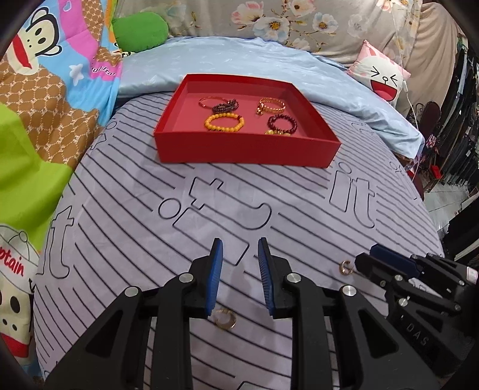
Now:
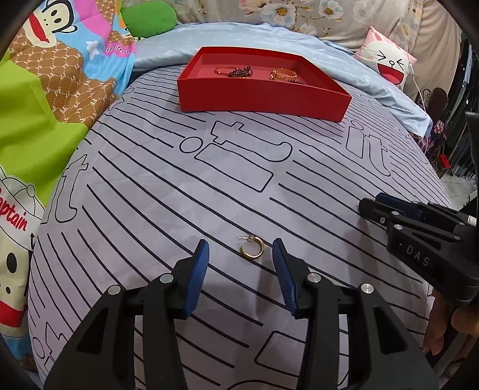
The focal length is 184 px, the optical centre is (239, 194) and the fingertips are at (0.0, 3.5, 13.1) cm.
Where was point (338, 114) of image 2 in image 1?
[325, 161]
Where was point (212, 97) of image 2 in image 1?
[191, 150]
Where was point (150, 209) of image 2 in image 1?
[133, 278]
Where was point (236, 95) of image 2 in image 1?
[216, 148]
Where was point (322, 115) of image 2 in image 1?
[308, 162]
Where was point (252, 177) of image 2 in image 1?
[228, 249]
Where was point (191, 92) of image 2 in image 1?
[169, 146]
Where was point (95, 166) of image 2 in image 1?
[81, 223]
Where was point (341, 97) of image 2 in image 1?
[330, 145]
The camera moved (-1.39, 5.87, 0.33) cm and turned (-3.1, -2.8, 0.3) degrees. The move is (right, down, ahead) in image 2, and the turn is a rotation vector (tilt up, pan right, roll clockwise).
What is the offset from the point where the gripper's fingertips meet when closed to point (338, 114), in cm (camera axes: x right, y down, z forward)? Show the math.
In image 1: (325, 161)
Lens distortion: too large to triangulate
Depth by eye ≈ 23.0 cm
Right of the camera ≈ 15.0 cm
Down from the camera ≈ -12.1 cm
From the fingertips = (right, down, depth) - fingertips = (15.0, -12.1, 23.0) - (0.0, 3.5, 13.1) = (15.0, -15.6, 9.9) cm
Between the fingers? no
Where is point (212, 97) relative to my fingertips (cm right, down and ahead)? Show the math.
In image 1: (191, 150)
Lens distortion: too large to triangulate
Depth by eye ≈ 20.8 cm
Right of the camera ≈ -3.4 cm
Down from the camera ≈ -12.3 cm
From the fingertips = (right, down, depth) - fingertips = (-3.4, -12.3, 20.8) - (0.0, 3.5, 13.1) = (-3.4, -15.8, 7.7) cm
Between the fingers? no
